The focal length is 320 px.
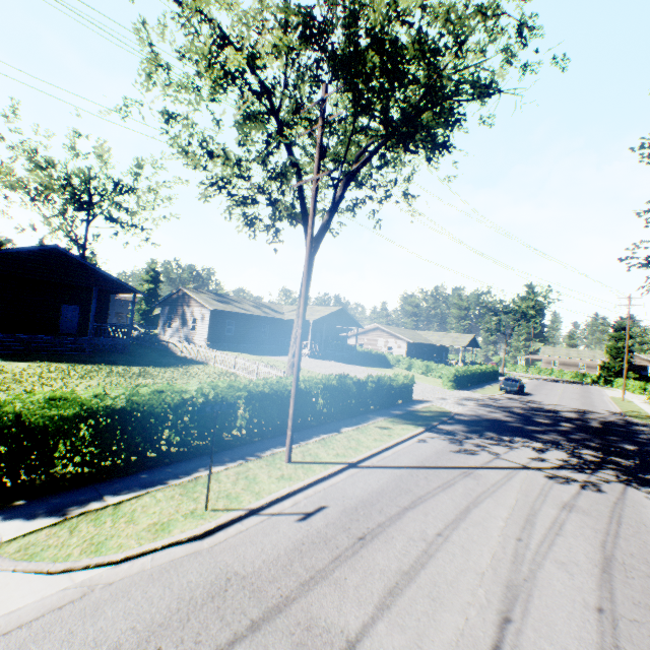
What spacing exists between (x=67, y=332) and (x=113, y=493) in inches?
928

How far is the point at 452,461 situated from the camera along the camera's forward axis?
11.8m

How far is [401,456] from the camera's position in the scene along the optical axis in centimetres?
1185

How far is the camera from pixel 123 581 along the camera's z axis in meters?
5.02

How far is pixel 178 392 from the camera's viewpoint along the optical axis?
10.1 m

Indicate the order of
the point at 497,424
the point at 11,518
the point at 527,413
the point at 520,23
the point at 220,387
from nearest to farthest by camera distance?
1. the point at 11,518
2. the point at 220,387
3. the point at 520,23
4. the point at 497,424
5. the point at 527,413

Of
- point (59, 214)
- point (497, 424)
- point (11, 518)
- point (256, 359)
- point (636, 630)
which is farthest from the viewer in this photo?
point (59, 214)

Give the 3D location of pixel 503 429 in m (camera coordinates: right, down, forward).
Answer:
(9.66, 5.64, 17.61)

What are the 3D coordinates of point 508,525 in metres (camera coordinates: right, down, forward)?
(4.39, 4.80, 7.79)

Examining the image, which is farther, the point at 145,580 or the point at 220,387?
the point at 220,387

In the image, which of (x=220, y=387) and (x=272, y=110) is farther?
(x=272, y=110)

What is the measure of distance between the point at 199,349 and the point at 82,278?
9050mm

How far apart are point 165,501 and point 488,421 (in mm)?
17664

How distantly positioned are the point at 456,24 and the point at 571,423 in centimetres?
2255

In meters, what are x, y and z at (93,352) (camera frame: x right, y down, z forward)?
(-15.42, 1.86, 21.69)

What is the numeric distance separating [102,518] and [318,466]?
5494 mm

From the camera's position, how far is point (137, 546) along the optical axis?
5.69 m

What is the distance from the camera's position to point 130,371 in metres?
18.5

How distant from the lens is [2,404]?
662 cm

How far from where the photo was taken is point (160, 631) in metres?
4.28

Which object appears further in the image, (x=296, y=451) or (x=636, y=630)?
(x=296, y=451)

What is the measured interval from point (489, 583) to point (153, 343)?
3178 cm

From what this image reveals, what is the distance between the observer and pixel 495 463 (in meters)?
12.0
